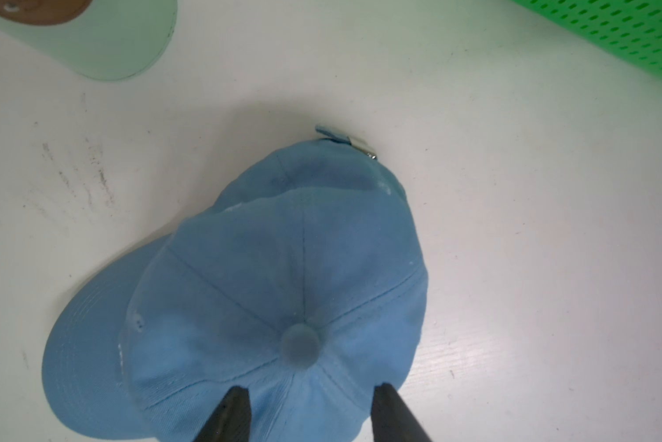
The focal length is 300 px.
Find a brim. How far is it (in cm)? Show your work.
Location: (87, 396)
Edge pixels: (93, 436), (109, 264)
Size in the image = √((109 - 93)² + (436 - 264)²) = 173 px
Real size ≈ 13.8 cm
Distance from the camera = focal length · real size / size in the image = 300 · 13.8 / 173 = 23.9 cm
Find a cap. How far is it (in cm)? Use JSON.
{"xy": [275, 301], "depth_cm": 11.7}
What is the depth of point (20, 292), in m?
0.24
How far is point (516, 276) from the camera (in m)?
0.23
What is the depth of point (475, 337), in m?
0.23
